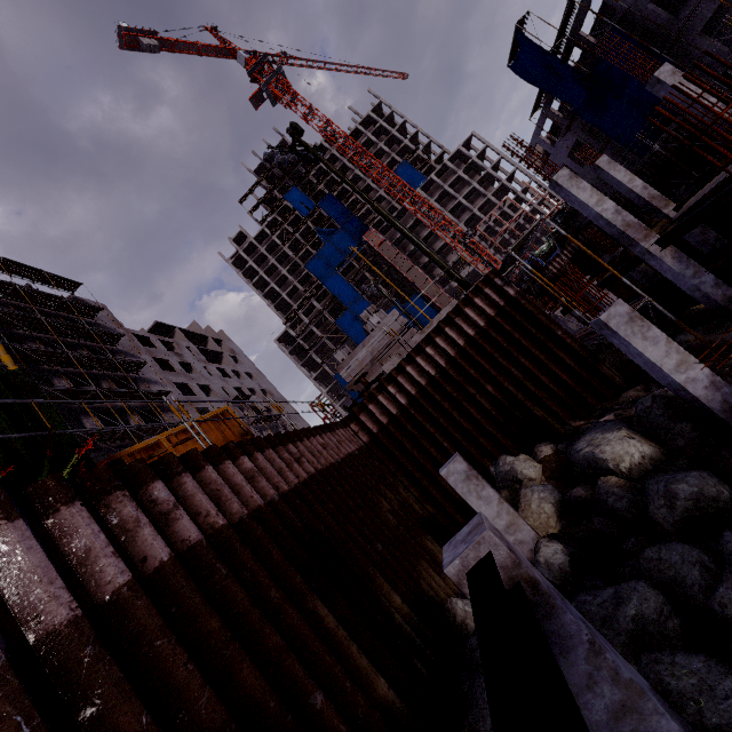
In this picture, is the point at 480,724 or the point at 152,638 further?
the point at 480,724

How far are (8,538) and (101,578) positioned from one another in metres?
0.75

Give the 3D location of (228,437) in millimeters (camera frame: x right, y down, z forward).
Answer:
(-3348, 1736, 8891)

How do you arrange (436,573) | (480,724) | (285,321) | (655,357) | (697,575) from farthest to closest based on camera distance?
(285,321) > (436,573) > (655,357) > (697,575) > (480,724)

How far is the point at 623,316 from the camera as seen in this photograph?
8.06m

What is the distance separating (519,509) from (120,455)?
29.3 ft

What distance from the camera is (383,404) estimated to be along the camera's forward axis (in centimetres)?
1357

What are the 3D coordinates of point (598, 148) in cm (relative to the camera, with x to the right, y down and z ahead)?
(2357, -2206, 3706)

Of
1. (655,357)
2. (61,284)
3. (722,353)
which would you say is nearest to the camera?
(655,357)

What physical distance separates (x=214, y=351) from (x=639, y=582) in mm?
60573

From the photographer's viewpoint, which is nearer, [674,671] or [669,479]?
[674,671]

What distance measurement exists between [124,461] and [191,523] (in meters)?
4.18

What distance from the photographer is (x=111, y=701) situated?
2490mm

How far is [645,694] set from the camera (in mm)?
3189

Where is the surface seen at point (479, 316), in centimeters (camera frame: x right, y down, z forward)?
(414, -181, 1331)

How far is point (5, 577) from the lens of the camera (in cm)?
264

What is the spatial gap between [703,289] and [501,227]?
7171cm

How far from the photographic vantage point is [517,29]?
3172 centimetres

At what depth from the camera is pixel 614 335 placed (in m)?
8.25

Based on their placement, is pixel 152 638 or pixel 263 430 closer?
pixel 152 638

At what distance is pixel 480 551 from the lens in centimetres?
355

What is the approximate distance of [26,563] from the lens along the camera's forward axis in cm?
273
